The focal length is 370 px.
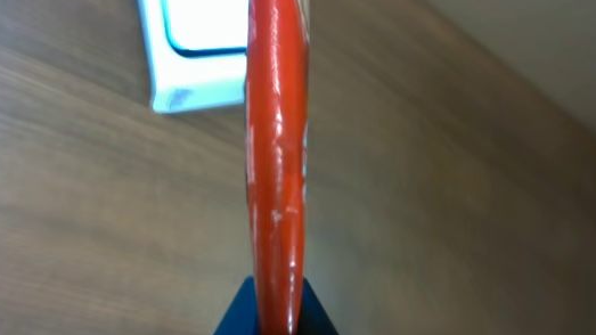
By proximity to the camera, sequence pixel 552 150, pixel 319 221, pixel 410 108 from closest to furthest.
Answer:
pixel 319 221 < pixel 410 108 < pixel 552 150

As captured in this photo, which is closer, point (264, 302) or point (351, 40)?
point (264, 302)

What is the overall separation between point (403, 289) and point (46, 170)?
0.348m

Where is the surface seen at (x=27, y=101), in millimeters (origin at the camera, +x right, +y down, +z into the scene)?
(-188, -46, 244)

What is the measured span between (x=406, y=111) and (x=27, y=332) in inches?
15.25

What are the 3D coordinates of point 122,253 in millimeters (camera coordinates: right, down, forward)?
(-131, 64, 269)

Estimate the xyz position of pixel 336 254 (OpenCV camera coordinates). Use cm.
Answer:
(3.7, 8.4, 36.0)

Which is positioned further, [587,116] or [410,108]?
[587,116]

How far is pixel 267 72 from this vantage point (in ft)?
0.207

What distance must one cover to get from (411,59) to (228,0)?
0.817ft

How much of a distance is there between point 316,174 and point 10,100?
247mm

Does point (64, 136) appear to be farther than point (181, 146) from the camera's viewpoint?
No

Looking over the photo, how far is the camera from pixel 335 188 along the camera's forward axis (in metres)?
0.362

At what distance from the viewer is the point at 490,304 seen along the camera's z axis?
461 mm

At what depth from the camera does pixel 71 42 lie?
0.847 ft

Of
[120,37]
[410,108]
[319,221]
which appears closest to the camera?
[120,37]

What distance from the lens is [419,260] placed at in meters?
0.410

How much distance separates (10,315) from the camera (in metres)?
0.235

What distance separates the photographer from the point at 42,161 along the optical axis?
247 mm

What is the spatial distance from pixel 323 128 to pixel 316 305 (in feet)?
0.955

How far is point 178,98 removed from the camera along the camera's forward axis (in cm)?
26.4

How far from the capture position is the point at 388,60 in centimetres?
40.2

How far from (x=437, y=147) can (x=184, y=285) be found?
30.9cm
